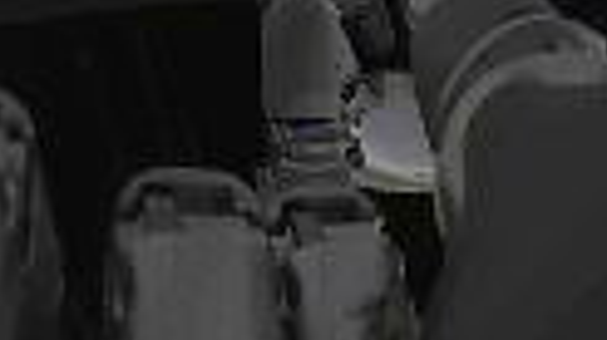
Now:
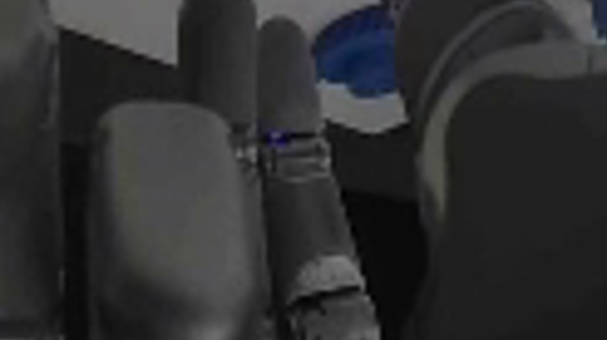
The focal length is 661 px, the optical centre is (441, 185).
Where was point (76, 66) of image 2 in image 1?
out of view
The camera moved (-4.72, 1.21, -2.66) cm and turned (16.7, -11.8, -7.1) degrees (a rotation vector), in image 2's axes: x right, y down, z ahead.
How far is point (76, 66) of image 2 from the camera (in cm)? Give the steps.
Match in image 1: out of view, so can't triangulate
Depth ≈ 27.0 cm
